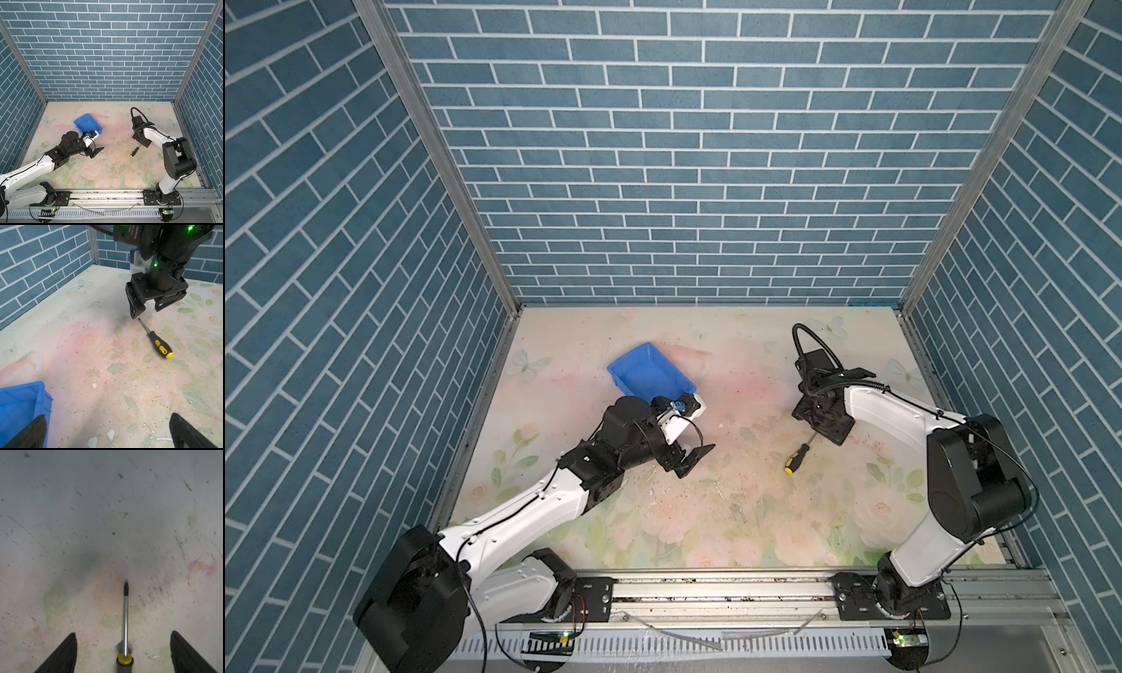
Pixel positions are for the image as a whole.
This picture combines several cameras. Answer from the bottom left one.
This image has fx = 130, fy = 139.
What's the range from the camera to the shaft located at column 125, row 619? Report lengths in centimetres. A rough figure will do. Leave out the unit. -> 13
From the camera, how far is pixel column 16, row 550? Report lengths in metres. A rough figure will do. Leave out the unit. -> 0.14
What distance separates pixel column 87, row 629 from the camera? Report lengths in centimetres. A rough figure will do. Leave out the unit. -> 14
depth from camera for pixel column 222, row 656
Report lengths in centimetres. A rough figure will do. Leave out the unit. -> 13
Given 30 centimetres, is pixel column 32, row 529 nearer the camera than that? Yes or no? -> Yes.
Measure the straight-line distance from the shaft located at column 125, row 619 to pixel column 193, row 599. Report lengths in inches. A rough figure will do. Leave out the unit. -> 3
